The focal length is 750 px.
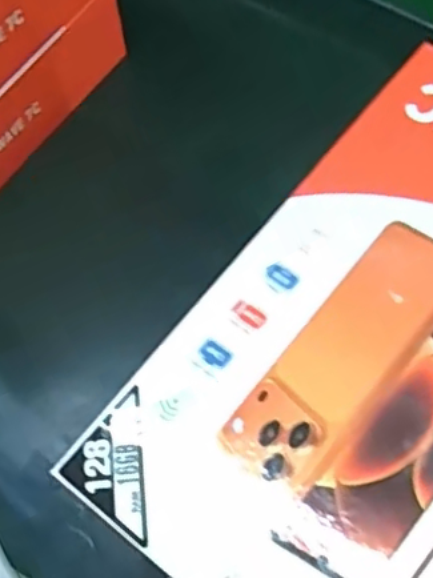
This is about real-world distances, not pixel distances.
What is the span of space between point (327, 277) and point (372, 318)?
0.018 m

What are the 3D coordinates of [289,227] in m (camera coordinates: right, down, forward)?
(0.021, -0.018, 0.226)

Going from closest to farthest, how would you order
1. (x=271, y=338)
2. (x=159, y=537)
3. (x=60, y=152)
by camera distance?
(x=159, y=537) < (x=271, y=338) < (x=60, y=152)

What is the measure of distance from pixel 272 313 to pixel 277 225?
0.028 metres

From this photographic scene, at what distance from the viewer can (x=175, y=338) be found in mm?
213

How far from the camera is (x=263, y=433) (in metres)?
0.199

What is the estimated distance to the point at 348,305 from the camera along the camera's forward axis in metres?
0.214

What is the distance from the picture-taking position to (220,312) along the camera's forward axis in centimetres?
21.4

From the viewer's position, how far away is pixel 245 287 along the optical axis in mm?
218

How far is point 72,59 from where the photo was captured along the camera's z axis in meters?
0.433

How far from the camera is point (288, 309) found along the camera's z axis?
21.5cm

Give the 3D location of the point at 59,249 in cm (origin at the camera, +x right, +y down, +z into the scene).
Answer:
(-9.5, -2.3, 45.3)

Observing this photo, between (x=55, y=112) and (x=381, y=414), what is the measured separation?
31.2 cm

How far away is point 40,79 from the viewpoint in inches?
16.43

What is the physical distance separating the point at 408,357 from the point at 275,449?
0.147 ft

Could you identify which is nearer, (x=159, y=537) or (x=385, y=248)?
(x=159, y=537)

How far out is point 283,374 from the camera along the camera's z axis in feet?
0.677

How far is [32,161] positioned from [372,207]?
0.273m

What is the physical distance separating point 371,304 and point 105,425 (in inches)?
3.21

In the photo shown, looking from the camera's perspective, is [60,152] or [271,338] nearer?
[271,338]

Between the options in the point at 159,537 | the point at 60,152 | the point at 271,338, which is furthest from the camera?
the point at 60,152

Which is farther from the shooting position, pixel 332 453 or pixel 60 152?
pixel 60 152

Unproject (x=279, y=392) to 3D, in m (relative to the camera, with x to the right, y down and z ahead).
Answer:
(0.017, 0.029, 0.204)
